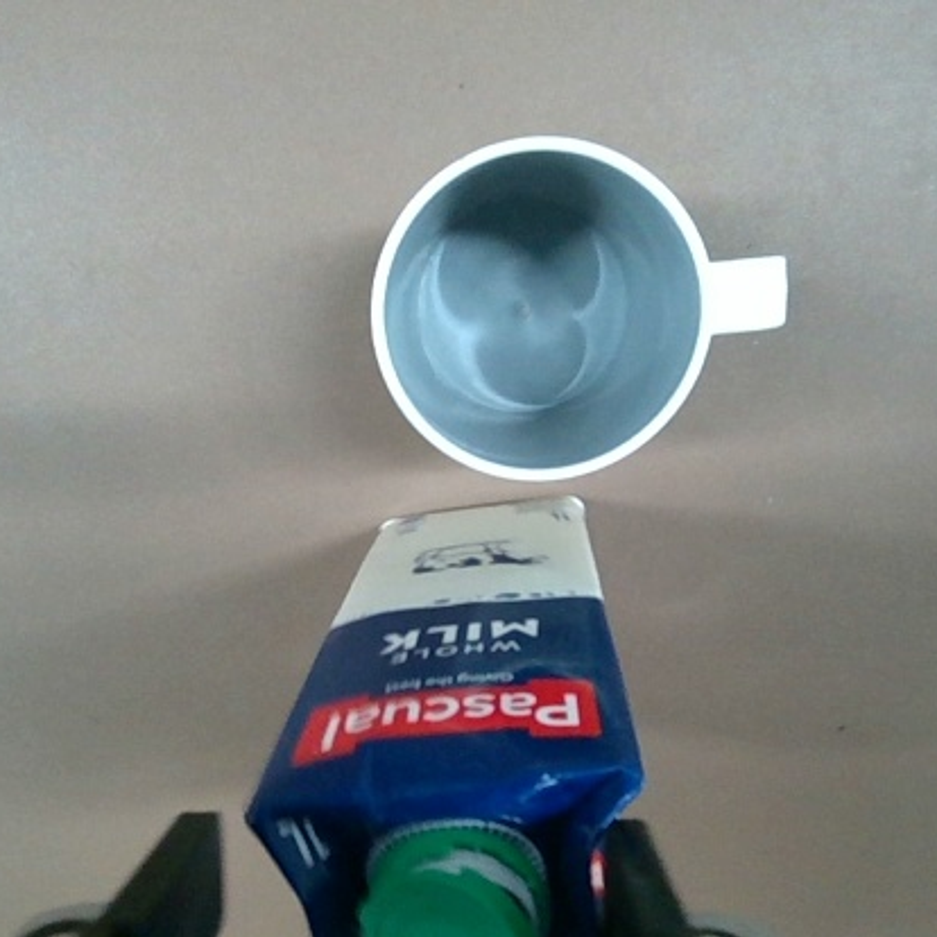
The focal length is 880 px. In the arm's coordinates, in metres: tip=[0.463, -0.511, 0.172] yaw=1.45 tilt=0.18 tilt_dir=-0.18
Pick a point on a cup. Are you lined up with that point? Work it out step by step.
Cup: at (544, 304)
Spot straight below the gripper: (411, 884)
Gap right in the image ≈ 0.038 m
Gap up in the image ≈ 0.106 m
Image right, in the arm's axes = (cos(yaw), sin(yaw)) = (cos(1.45), sin(1.45)) = (0.121, 0.993)
Image up, in the arm's axes = (-sin(yaw), cos(yaw)) = (-0.993, 0.121)
Move = gap right × image right + gap up × image up = 0.038 × (0.121, 0.993) + 0.106 × (-0.993, 0.121) = (-0.101, 0.051) m
New position = tip + move = (0.463, -0.511) + (-0.101, 0.051) = (0.362, -0.460) m
Distance to move = √((-0.101)² + 0.051²) = 0.113 m
Lined up (within 0.02 m)? 0.113 ≥ 0.02, so no
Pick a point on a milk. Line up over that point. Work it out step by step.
Milk: at (460, 748)
Spot straight below the gripper: (411, 884)
Gap right in the image ≈ 0.011 m
Gap up in the image ≈ 0.037 m
Image right, in the arm's axes = (cos(yaw), sin(yaw)) = (cos(1.45), sin(1.45)) = (0.121, 0.993)
Image up, in the arm's axes = (-sin(yaw), cos(yaw)) = (-0.993, 0.121)
Move = gap right × image right + gap up × image up = 0.011 × (0.121, 0.993) + 0.037 × (-0.993, 0.121) = (-0.035, 0.015) m
New position = tip + move = (0.463, -0.511) + (-0.035, 0.015) = (0.428, -0.496) m
Distance to move = √((-0.035)² + 0.015²) = 0.038 m
Lined up before moving (within 0.02 m)? 0.038 ≥ 0.02, so no
